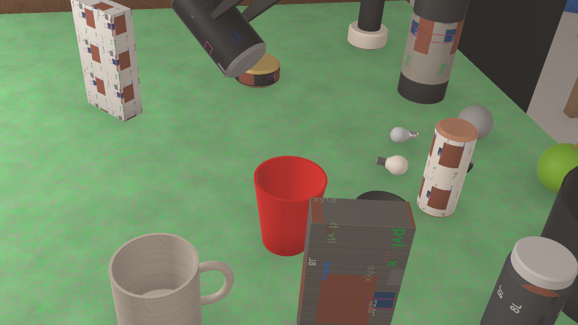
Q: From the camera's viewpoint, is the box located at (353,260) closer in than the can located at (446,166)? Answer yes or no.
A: yes
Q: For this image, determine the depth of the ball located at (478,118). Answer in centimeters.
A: 90.9 cm from the camera.
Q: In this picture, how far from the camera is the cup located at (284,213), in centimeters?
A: Its depth is about 65.3 cm.
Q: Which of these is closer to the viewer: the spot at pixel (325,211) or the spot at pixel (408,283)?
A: The spot at pixel (325,211).
